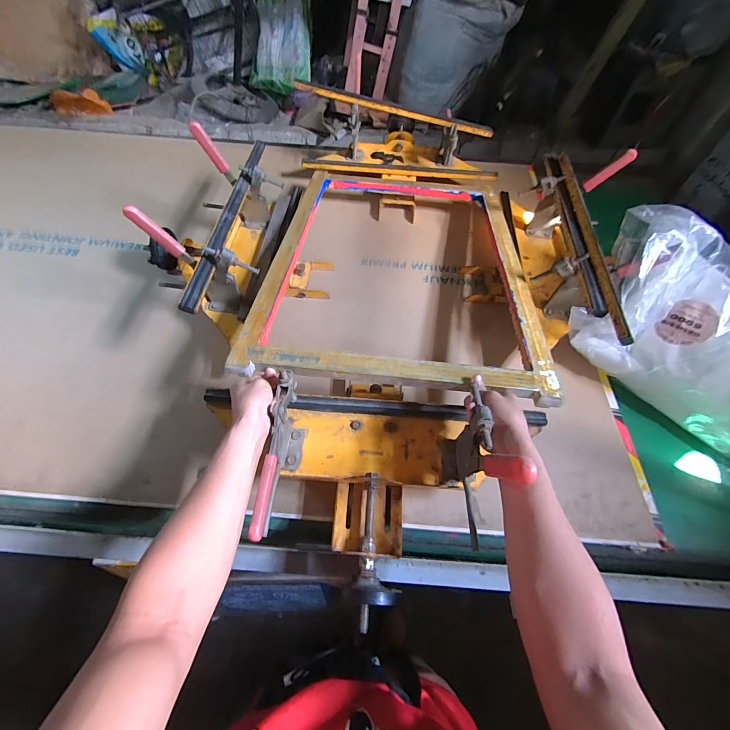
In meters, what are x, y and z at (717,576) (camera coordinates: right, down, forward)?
(0.602, 0.360, 0.580)

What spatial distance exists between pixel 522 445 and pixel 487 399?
3.03 inches

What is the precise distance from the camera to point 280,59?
1.809 metres

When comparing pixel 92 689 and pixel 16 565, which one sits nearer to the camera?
pixel 92 689

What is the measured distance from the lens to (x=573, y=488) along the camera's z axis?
2.013 ft

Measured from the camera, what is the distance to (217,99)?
1.746m

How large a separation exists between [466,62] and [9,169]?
6.216 feet

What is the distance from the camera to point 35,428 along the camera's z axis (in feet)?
2.057

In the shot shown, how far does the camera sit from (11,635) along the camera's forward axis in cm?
126.7

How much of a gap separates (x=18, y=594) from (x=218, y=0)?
307.6 cm

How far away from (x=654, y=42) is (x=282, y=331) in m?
2.011

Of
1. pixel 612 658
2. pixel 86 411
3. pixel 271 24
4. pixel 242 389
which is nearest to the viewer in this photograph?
pixel 612 658

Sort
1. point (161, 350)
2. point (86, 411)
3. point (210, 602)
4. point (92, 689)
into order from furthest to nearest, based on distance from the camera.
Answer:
point (161, 350) > point (86, 411) > point (210, 602) > point (92, 689)

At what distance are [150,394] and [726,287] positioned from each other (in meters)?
1.089

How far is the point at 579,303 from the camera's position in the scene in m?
0.681

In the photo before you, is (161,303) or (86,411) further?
(161,303)

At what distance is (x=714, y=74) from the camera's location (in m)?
1.454

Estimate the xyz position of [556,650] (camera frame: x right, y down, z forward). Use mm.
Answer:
(176, 262, 312)

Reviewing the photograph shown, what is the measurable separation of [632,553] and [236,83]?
2462 millimetres

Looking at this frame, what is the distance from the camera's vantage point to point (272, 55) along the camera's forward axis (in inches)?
71.27

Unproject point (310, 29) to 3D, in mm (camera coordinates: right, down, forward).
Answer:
(-288, -1766, 1790)

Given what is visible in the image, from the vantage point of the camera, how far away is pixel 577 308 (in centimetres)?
67.2

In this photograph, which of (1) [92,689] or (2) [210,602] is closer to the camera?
(1) [92,689]
